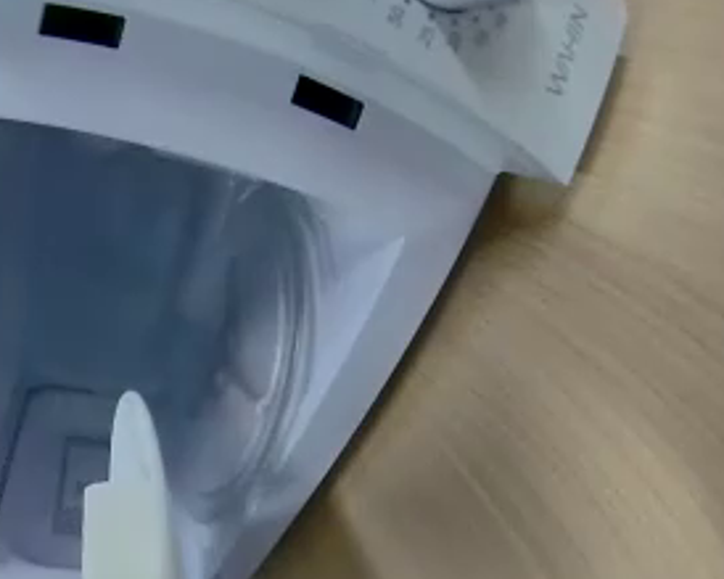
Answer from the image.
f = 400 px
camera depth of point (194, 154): 12.1 cm.
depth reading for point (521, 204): 18.3 cm.
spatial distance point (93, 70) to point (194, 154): 3.9 cm.
